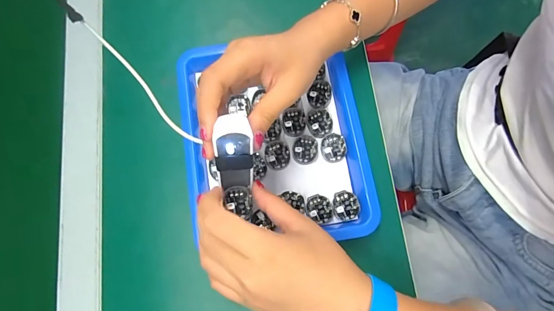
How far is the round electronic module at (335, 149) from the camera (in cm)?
35.9
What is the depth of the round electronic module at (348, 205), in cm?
34.3
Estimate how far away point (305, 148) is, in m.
0.358
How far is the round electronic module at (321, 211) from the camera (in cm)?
34.4
